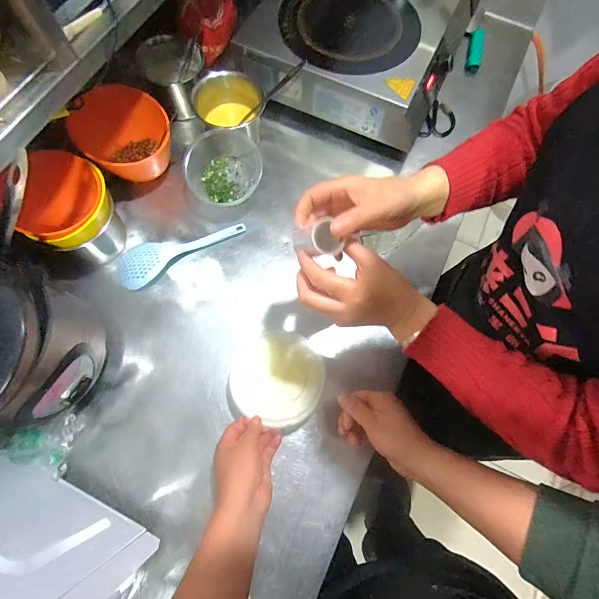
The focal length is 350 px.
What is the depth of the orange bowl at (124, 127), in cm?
66.5
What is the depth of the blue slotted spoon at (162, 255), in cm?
64.3
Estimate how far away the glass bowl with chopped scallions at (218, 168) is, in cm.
67.7
